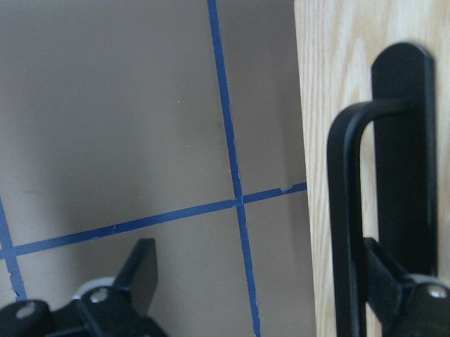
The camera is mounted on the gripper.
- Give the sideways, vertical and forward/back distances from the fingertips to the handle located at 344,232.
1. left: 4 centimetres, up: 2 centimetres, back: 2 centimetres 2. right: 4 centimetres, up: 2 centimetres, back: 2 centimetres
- 2. right: 4 centimetres, up: 2 centimetres, back: 2 centimetres
